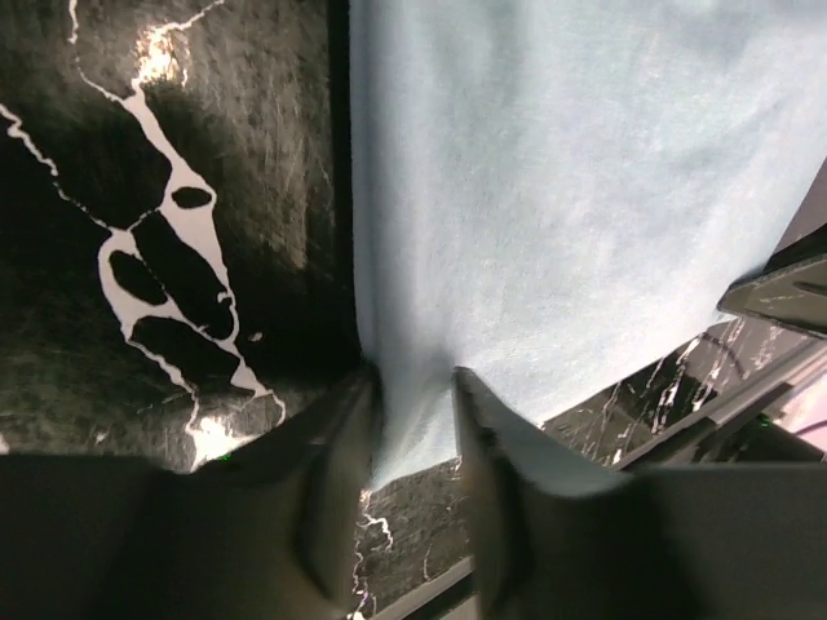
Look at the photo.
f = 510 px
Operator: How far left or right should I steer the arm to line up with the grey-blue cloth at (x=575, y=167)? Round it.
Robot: 5 cm to the right
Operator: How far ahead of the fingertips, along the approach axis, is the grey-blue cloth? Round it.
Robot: 5 cm
